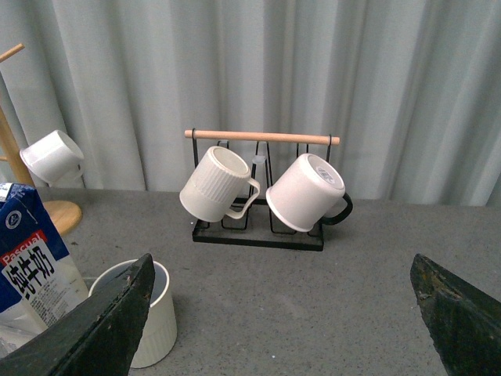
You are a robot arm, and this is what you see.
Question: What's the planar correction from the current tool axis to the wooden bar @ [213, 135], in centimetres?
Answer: It's 7 cm left and 11 cm down.

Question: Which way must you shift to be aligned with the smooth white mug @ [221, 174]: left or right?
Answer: Easy: left.

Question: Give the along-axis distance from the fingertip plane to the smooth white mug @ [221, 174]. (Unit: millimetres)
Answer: It's 326 mm.

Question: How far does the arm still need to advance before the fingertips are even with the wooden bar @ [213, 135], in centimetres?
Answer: About 42 cm, forward only.

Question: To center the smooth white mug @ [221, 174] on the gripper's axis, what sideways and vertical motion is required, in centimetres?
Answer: Shift 5 cm left and 13 cm down.

